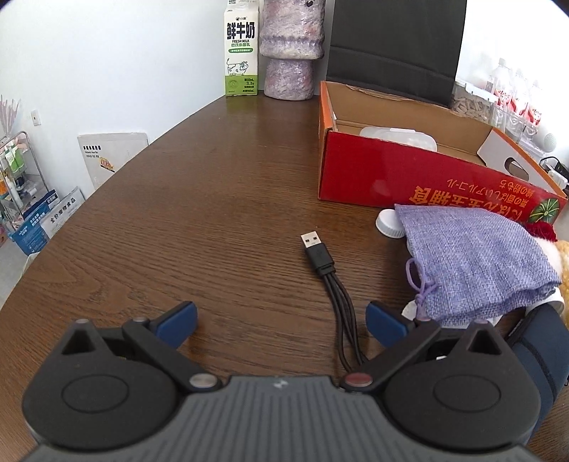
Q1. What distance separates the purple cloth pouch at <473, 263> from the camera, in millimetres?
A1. 119

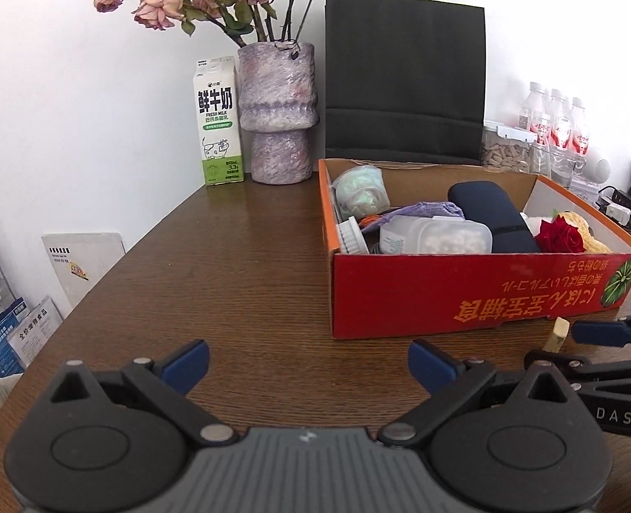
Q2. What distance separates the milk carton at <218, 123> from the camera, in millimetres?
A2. 491

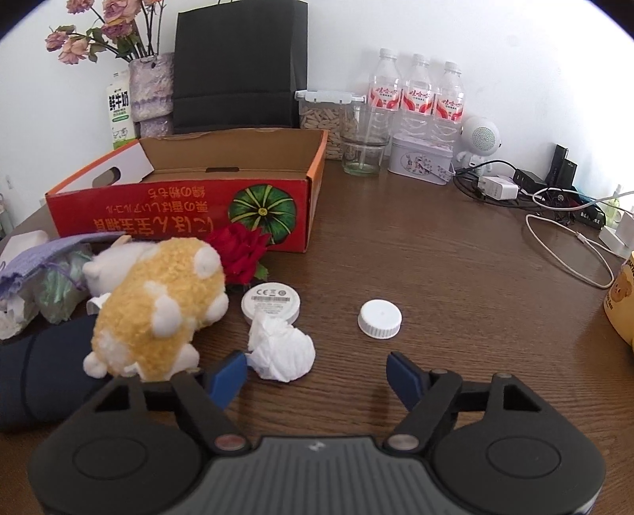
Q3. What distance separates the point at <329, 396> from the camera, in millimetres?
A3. 162

